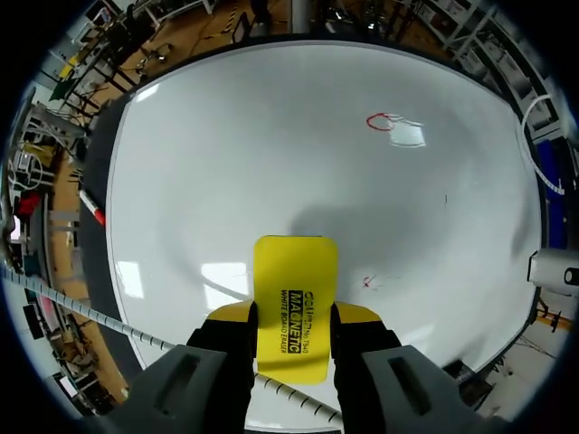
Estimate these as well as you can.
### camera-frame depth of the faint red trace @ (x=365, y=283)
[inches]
Approx. 6.4in

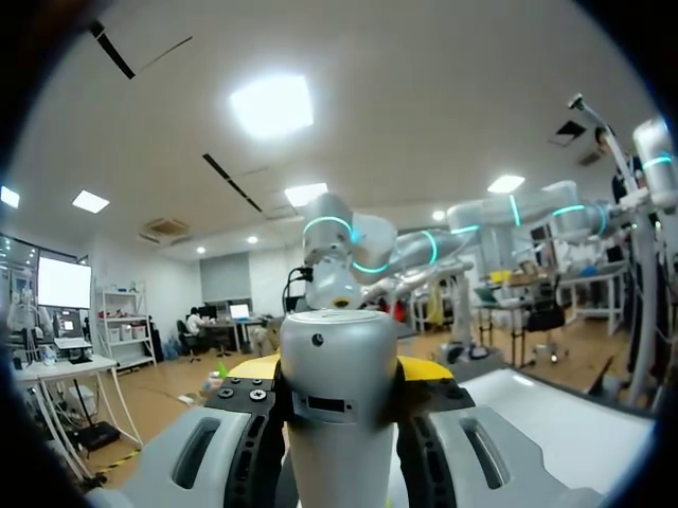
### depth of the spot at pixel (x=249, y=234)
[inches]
Approx. 164.7in

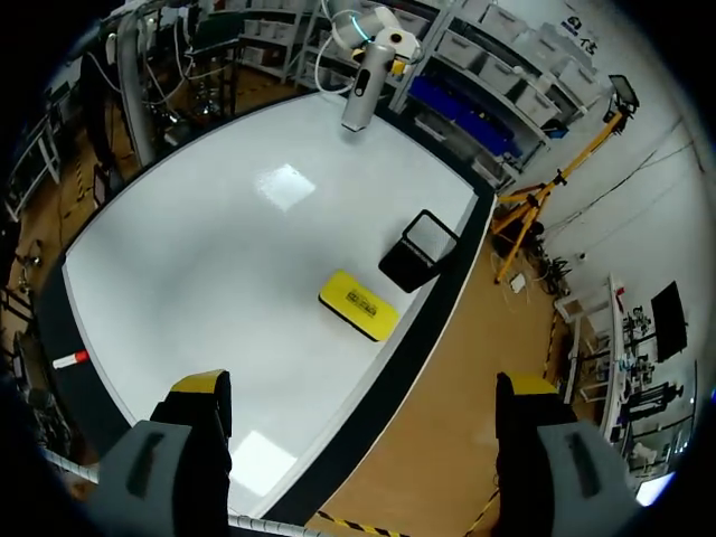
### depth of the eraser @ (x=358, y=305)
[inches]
Approx. 12.5in

